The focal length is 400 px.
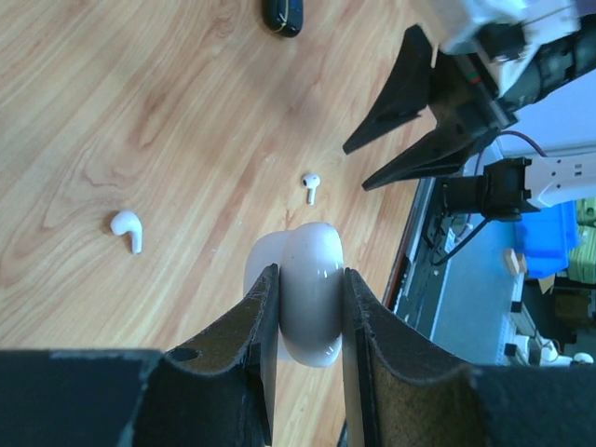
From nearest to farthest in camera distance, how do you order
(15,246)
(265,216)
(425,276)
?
(15,246) → (265,216) → (425,276)

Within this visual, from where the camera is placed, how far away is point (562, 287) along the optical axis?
3.911 m

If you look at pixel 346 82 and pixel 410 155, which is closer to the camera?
pixel 410 155

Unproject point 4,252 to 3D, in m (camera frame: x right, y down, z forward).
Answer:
(-0.168, 0.017, 0.236)

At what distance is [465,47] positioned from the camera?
19.7cm

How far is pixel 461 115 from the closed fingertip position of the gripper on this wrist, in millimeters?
156

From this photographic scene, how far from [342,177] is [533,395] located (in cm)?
44.7

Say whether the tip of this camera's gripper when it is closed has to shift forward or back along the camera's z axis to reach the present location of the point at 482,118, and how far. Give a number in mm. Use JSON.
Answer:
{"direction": "forward", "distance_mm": 89}

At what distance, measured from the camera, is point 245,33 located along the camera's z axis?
37.0cm

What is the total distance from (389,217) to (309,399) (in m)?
0.259

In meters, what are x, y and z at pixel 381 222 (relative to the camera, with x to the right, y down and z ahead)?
(0.112, -0.002, 0.534)

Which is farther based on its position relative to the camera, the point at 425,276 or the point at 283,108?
the point at 425,276

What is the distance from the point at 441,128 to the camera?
259mm

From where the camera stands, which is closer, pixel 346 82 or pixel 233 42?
pixel 233 42

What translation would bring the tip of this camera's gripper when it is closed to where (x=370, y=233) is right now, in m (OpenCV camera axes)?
(0.087, -0.006, 0.364)

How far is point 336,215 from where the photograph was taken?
18.23 inches

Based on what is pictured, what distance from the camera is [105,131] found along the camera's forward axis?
27.8cm

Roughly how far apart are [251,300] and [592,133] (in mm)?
980

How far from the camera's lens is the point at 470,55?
0.233m

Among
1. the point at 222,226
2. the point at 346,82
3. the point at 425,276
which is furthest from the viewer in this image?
the point at 425,276

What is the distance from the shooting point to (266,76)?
38.8cm

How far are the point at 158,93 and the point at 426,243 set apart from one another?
0.460 m

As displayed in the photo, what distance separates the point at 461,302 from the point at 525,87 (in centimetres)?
54.0

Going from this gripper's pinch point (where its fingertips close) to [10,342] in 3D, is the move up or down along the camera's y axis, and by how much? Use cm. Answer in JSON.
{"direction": "down", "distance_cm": 5.0}

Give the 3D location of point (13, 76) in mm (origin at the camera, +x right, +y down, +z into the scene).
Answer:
(-166, -86, 241)

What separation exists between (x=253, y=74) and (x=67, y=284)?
23.7cm

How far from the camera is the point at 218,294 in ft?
1.124
